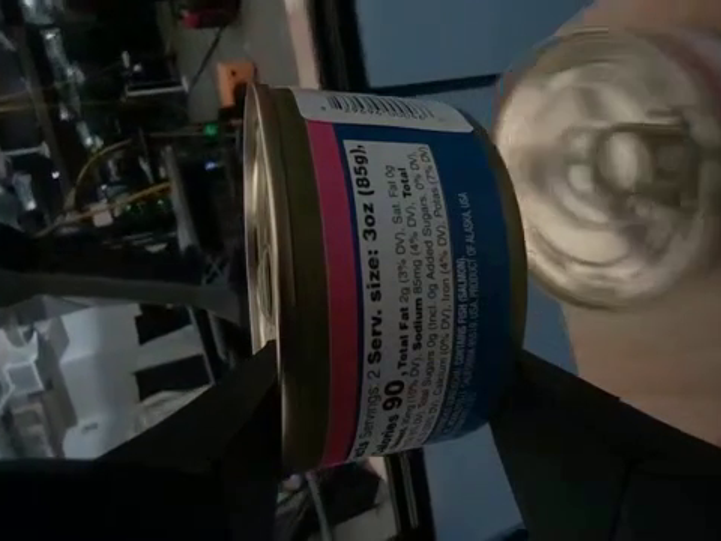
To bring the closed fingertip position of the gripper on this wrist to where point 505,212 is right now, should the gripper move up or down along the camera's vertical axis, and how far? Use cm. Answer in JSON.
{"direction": "up", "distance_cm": 2.9}

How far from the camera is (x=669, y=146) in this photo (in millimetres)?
125

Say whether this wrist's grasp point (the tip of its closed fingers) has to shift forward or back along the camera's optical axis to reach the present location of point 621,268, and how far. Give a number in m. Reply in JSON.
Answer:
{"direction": "forward", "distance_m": 0.038}

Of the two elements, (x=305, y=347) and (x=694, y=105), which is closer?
(x=305, y=347)

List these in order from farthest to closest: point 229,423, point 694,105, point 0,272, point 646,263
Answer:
1. point 0,272
2. point 646,263
3. point 694,105
4. point 229,423

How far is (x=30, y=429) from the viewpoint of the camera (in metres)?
4.240

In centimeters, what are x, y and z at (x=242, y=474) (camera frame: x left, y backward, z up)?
(1.6, -6.6, -2.8)

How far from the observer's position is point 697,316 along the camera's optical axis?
0.172 metres

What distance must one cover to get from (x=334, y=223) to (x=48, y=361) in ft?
17.169

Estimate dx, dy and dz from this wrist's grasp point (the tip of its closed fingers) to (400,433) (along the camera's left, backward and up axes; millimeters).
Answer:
(0, 20, -11)

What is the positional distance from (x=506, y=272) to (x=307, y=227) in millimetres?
35

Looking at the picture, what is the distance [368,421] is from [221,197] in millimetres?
982

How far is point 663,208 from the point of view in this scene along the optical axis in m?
0.132

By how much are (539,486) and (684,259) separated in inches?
3.33

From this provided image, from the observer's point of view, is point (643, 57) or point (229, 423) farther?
point (643, 57)

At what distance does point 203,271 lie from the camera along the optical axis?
439 millimetres

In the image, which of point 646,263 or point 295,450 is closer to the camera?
point 295,450

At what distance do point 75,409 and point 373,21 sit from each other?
5064 millimetres

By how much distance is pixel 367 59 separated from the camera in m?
0.420

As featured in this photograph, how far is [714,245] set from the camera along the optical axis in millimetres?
126

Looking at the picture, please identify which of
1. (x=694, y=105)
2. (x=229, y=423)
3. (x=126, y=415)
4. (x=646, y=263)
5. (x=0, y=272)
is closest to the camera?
(x=229, y=423)

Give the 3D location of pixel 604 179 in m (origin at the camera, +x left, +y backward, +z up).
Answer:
(-0.071, -0.145, 0.027)

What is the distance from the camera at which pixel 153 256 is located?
1.446 feet

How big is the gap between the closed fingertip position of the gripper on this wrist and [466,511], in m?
0.424

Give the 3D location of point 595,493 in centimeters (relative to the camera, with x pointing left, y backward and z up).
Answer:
(-3.1, -6.6, -3.0)

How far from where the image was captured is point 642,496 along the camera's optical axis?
57 millimetres
